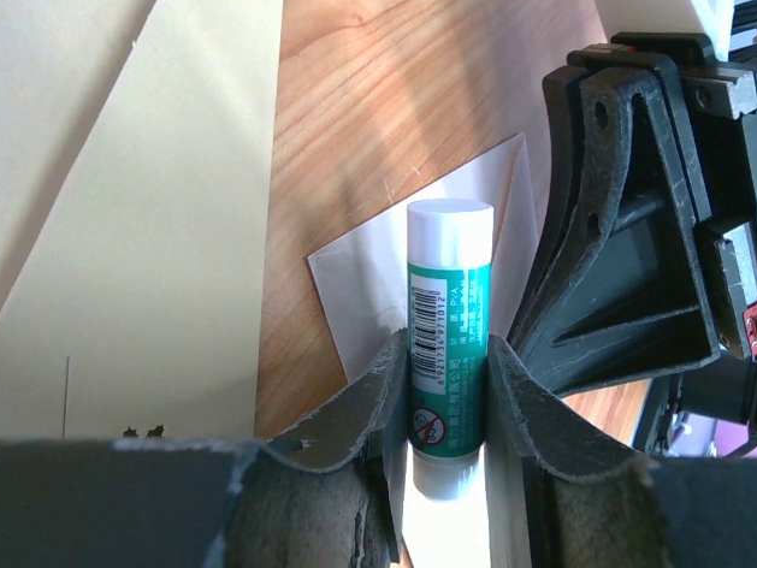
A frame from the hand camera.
What would the glue stick at <449, 222> measure tip to tip? It measures roughly 7.3 centimeters.
How far should the jaws open to grab the glue stick at <449, 222>? Probably around 1.7 centimeters.
The glue stick at <449, 222> is how far from the camera? 10.8 centimeters, roughly.
